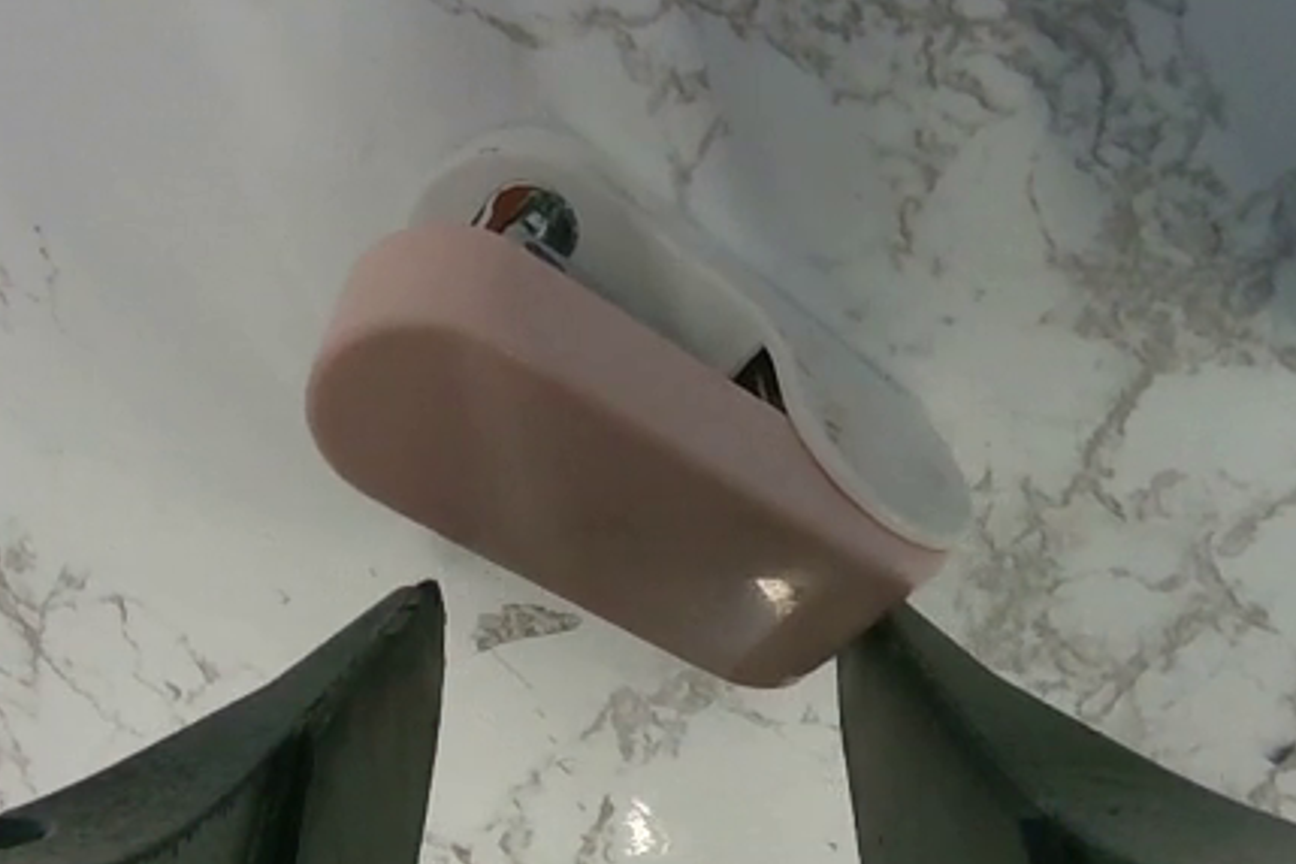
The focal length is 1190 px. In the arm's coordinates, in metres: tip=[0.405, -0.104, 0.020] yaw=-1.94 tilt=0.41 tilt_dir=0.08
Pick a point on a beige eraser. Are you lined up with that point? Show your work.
Beige eraser: pixel (602, 487)
Spot straight below the gripper: (646, 575)
Error right in the image ≈ 0.002 m
Error up in the image ≈ 0.031 m
Image right, in the arm's axes = (cos(yaw), sin(yaw)) = (cos(-1.94), sin(-1.94)) = (-0.361, -0.933)
Image up, in the arm's axes = (-sin(yaw), cos(yaw)) = (0.933, -0.361)
Move = error right * image right + error up * image up = 0.002 * (-0.361, -0.933) + 0.031 * (0.933, -0.361) = (0.028, -0.013) m
Target = tip + move = (0.405, -0.104) + (0.028, -0.013) = (0.433, -0.117) m
Length of the move = sqrt(0.028^2 + (-0.013)^2) = 0.031 m
Lined up (within 0.02 m)? 0.031 >= 0.02, so no
